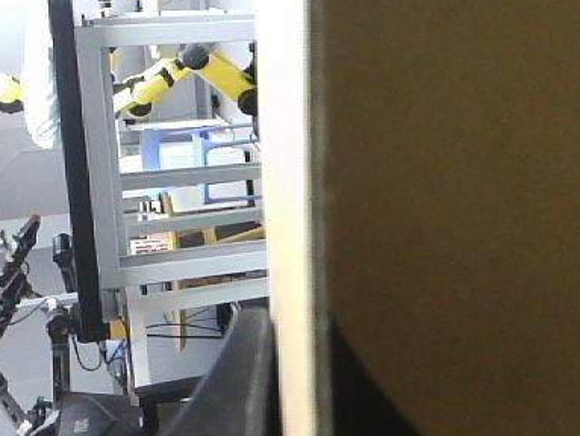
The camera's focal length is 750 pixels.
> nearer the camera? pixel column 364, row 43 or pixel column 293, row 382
pixel column 364, row 43
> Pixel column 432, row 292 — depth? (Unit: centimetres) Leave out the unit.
9.0
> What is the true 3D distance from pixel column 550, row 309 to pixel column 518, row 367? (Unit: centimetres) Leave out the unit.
0.8
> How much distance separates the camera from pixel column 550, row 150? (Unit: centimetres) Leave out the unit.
8.6
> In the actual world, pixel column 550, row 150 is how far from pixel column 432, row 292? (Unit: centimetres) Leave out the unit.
2.1
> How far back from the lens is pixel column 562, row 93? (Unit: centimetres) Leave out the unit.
8.3
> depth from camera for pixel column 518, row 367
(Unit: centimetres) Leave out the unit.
9.5
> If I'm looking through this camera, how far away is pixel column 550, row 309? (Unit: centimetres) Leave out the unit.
9.3
